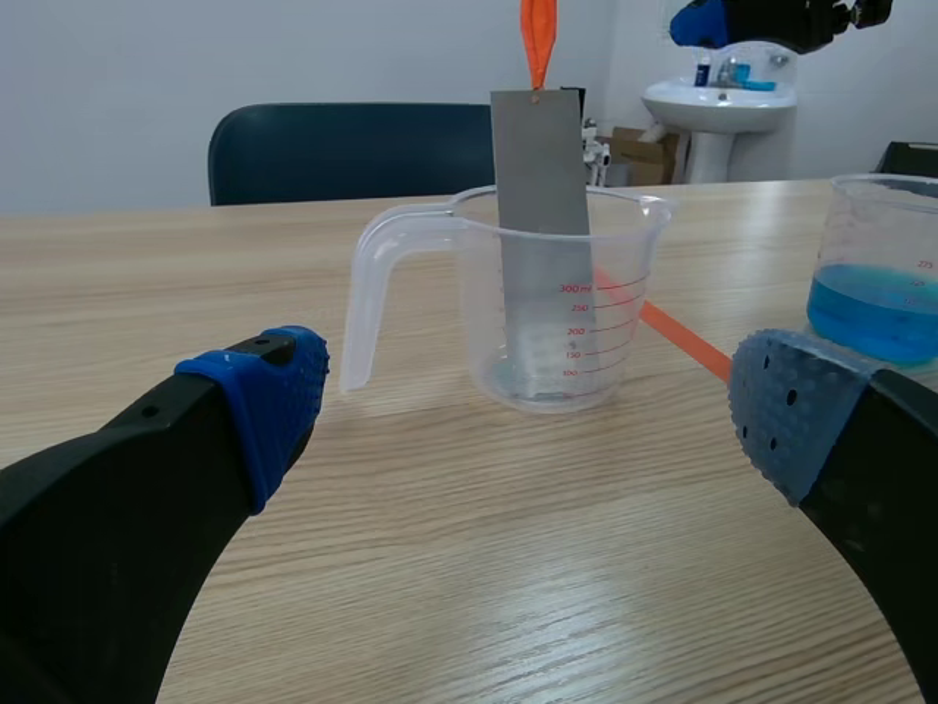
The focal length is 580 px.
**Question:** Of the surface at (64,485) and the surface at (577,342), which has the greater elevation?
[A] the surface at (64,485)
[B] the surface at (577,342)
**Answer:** [A] the surface at (64,485)

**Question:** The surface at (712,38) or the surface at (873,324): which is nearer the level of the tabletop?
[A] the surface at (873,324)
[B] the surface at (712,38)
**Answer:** [A] the surface at (873,324)

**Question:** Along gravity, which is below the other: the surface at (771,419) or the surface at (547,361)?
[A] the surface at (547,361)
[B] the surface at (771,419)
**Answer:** [A] the surface at (547,361)

